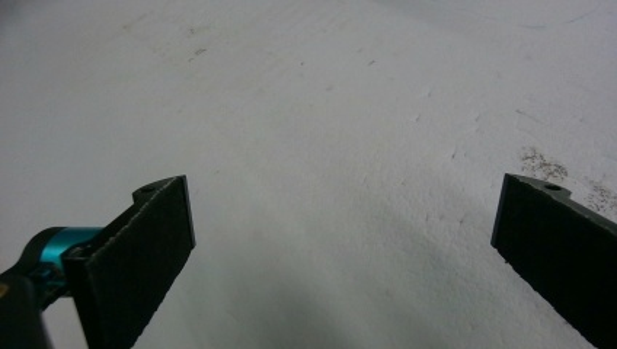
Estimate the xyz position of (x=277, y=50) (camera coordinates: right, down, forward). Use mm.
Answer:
(-21, -85, 216)

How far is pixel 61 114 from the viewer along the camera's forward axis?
0.714ft

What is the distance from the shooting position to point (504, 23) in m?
0.193

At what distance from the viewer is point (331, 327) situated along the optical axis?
117 mm

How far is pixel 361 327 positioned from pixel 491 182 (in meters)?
0.083

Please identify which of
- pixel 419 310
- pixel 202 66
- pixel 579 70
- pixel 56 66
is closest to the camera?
pixel 419 310

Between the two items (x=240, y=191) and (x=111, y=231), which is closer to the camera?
(x=111, y=231)

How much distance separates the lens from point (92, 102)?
0.219 m

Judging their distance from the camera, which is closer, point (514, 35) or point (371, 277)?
point (371, 277)

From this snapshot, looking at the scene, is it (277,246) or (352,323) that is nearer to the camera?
(352,323)

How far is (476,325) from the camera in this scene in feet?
0.358

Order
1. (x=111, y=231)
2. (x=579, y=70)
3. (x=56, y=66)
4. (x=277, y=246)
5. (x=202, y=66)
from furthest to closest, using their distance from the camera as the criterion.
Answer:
(x=56, y=66) → (x=202, y=66) → (x=579, y=70) → (x=277, y=246) → (x=111, y=231)

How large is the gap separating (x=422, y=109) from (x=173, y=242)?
137 mm

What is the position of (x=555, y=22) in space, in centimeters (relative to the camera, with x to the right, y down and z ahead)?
(14.7, -9.0, 18.7)

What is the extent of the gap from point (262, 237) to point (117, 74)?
0.184 m

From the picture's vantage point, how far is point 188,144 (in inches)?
7.10

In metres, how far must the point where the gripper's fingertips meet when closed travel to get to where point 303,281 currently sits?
0.041

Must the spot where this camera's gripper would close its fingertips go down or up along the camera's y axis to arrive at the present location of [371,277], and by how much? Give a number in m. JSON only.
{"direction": "down", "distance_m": 0.034}

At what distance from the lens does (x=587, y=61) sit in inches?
6.55

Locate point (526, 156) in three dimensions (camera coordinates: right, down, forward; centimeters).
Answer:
(9.8, -0.8, 14.2)

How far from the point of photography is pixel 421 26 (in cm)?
20.5

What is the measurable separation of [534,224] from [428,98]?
0.105 metres

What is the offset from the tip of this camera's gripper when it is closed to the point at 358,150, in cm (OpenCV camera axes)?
(1.6, -1.8, 4.6)

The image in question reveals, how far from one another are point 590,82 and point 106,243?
0.214m

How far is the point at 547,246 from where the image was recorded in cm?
7.6

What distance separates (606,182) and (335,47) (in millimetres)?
157

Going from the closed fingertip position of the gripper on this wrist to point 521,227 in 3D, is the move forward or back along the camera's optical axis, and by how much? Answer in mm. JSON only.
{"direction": "back", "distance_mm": 28}
